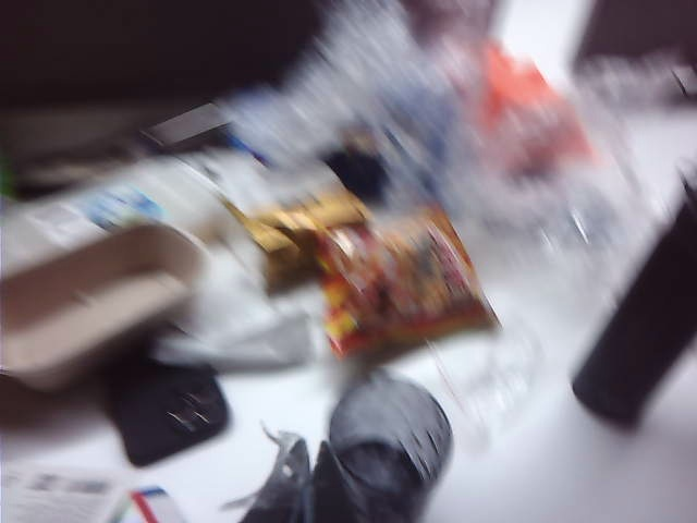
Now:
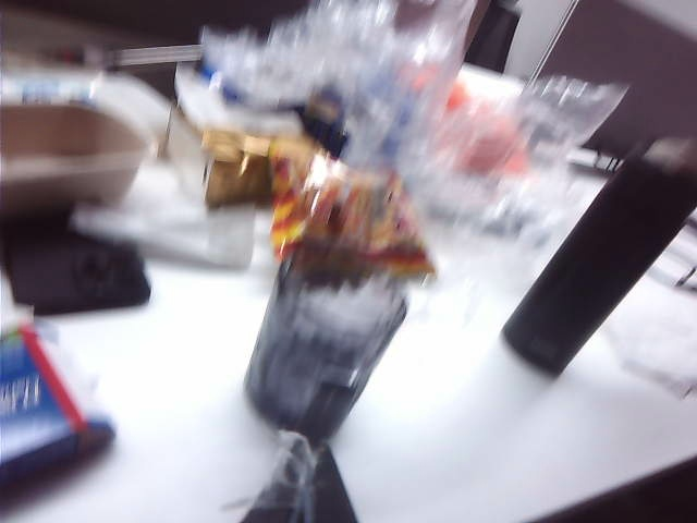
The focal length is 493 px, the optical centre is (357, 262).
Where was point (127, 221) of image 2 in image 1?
[202, 342]
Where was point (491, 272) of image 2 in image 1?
[556, 295]
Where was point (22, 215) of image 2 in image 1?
[111, 358]
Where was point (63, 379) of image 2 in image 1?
out of view
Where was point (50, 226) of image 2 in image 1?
[135, 361]
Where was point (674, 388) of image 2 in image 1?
out of view
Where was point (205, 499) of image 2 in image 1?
out of view
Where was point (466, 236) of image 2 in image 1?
[527, 254]
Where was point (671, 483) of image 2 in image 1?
out of view
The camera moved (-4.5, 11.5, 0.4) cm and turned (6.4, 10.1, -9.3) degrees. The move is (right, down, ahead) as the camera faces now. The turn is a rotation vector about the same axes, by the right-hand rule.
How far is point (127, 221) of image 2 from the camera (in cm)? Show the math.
Same point in image 1: (202, 342)
Lens distortion: small
Without the rotation = (202, 342) rotated by (-6.4, -10.1, 9.3) degrees = (78, 372)
Parallax in y = 372 - 221 = 151 px
Pixels from centre = 372 - 262 = 110 px
Depth = (focal length · move down - pixels from centre · move ahead) / parallax = (493 · 11.5 - 110 · 0.4) / 151 = (5669.5 - 44) / 151 = 5625.5 / 151 = 37.3 cm
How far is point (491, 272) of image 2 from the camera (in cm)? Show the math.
Same point in image 1: (556, 295)
Lens distortion: small
Without the rotation = (556, 295) rotated by (-6.4, -10.1, 9.3) degrees = (452, 372)
Parallax in y = 372 - 272 = 100 px
Pixels from centre = 372 - 262 = 110 px
Depth = (focal length · move down - pixels from centre · move ahead) / parallax = (493 · 11.5 - 110 · 0.4) / 100 = (5669.5 - 44) / 100 = 5625.5 / 100 = 56.3 cm
